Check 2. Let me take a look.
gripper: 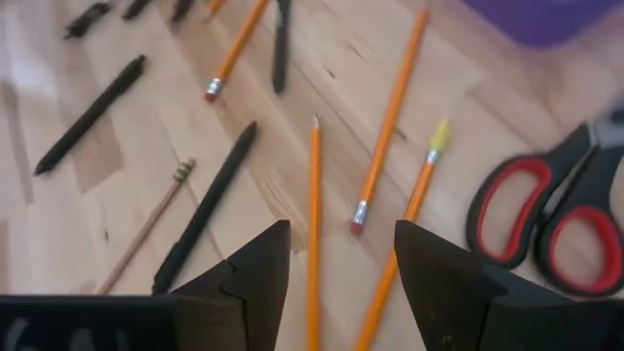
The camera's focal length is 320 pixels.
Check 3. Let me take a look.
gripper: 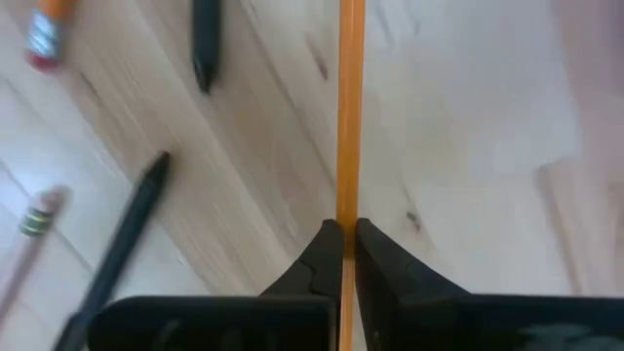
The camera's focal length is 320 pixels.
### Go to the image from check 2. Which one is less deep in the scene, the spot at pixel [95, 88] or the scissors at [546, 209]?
The scissors at [546, 209].

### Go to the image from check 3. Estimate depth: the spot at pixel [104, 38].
4.6 inches.

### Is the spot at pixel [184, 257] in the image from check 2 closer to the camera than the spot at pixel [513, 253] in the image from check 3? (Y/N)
N.

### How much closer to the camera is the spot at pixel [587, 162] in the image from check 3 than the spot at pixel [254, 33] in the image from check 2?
6.1 inches.

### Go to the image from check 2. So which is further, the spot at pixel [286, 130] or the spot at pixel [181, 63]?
The spot at pixel [181, 63].

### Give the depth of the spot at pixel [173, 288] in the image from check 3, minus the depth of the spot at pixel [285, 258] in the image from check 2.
2.3 inches.

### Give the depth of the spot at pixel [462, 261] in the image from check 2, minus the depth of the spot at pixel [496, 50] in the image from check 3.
-1.6 inches.

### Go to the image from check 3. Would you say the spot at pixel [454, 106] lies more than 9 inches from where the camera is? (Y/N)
N.

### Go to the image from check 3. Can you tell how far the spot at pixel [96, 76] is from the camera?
4.7 inches.

